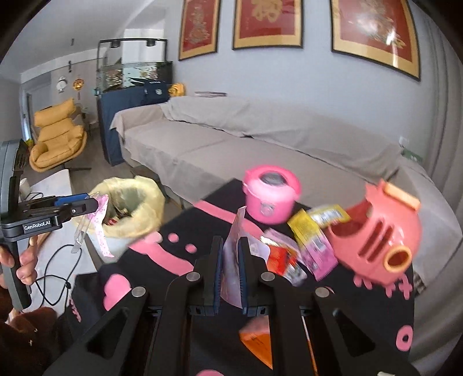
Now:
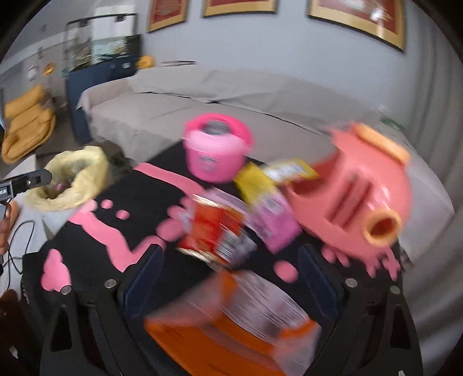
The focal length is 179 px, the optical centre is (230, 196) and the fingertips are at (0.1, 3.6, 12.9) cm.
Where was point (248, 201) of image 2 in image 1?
[298, 241]
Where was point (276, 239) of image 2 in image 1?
[321, 270]
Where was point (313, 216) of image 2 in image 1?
[347, 252]
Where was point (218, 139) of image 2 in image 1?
[275, 189]
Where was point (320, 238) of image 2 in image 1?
[352, 269]
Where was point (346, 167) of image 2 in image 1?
[373, 216]
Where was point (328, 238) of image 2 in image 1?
[358, 268]
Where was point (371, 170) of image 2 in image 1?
[391, 217]
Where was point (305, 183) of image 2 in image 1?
[341, 225]
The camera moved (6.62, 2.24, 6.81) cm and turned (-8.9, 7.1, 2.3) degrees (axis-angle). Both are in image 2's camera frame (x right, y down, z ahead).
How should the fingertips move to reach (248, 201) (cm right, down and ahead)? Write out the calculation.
Match in image 1: (298, 241)
Lens distortion: too large to triangulate
Estimated depth: about 27.0 cm
Right of the camera = (x - centre x) * depth / focal length = (248 - 230) * 27.0 / 179 = 2.7 cm
Down from the camera = (y - centre y) * depth / focal length = (201 - 196) * 27.0 / 179 = 0.8 cm
From the fingertips = (right, down, depth) - fingertips = (2.7, 0.8, 27.0) - (0.1, 3.6, 12.9) = (2.6, -2.8, 14.1) cm
Between the fingers? no
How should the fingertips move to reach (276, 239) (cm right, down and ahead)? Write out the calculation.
Match in image 1: (321, 270)
Lens distortion: too large to triangulate
Estimated depth: about 23.2 cm
Right of the camera: about 6.3 cm
Down from the camera: about 5.9 cm
From the fingertips = (right, down, depth) - fingertips = (6.3, 5.9, 23.2) - (0.1, 3.6, 12.9) = (6.2, 2.3, 10.3) cm
Between the fingers? no
